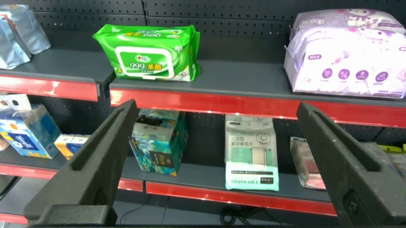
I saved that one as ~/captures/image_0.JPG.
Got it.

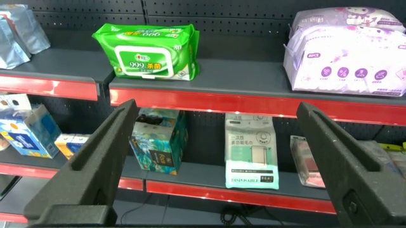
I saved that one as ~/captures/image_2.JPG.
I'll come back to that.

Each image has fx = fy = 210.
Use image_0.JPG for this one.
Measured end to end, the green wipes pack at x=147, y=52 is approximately 18.6 centimetres.
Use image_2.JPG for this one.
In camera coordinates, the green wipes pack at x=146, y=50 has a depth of 39.8 centimetres.
